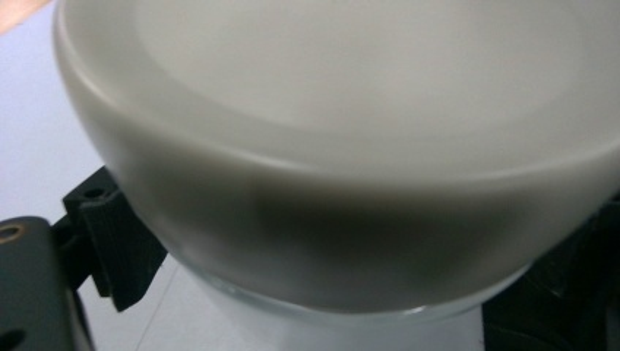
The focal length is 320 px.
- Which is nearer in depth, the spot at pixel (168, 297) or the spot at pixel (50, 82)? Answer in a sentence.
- In the comparison between the spot at pixel (168, 297) and the spot at pixel (50, 82), the closer to the camera is the spot at pixel (168, 297).
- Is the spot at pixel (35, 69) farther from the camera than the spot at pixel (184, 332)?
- yep
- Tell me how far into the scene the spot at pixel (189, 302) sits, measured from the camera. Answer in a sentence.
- Looking through the camera, the spot at pixel (189, 302) is about 20.0 cm away.
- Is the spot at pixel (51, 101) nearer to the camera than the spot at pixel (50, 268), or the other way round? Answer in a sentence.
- Weighing the spot at pixel (50, 268) against the spot at pixel (51, 101) for camera distance, the nearer is the spot at pixel (50, 268).
